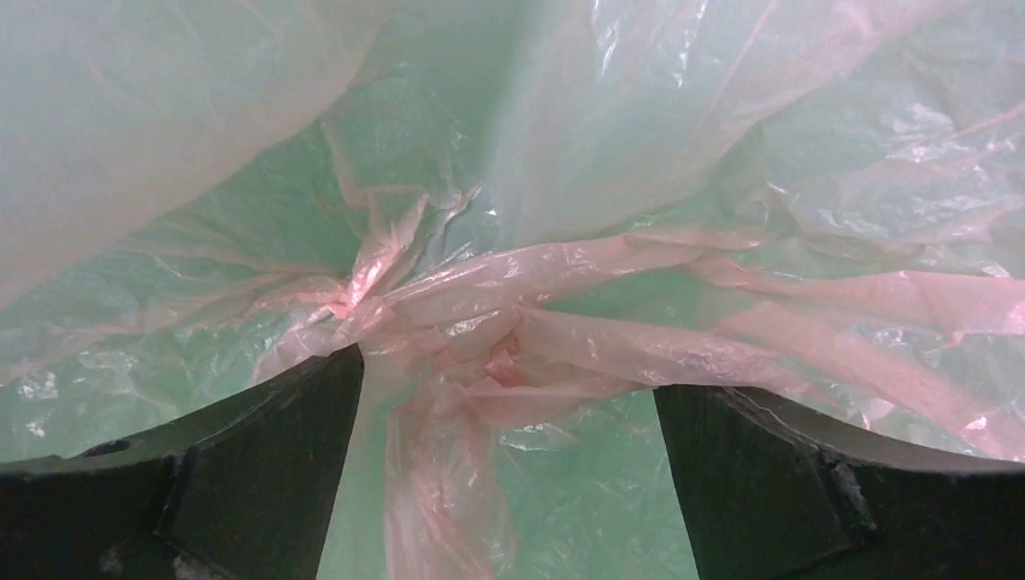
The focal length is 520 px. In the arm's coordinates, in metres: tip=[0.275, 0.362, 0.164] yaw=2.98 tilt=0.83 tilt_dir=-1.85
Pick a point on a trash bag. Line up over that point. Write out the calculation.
Trash bag: at (589, 199)
Going straight down, the gripper lands at: (504, 350)
Offset right in the picture ≈ 0.023 m
Offset up in the picture ≈ 0.042 m
Picture right, in the arm's axes = (cos(yaw), sin(yaw)) = (cos(2.98), sin(2.98)) = (-0.987, 0.161)
Picture up, in the arm's axes = (-sin(yaw), cos(yaw)) = (-0.161, -0.987)
Move = offset right × picture right + offset up × picture up = 0.023 × (-0.987, 0.161) + 0.042 × (-0.161, -0.987) = (-0.029, -0.038) m
New position = tip + move = (0.275, 0.362) + (-0.029, -0.038) = (0.246, 0.324) m
Distance to move = √((-0.029)² + (-0.038)²) = 0.048 m
Lined up before moving (within 0.02 m)? 0.048 ≥ 0.02, so no
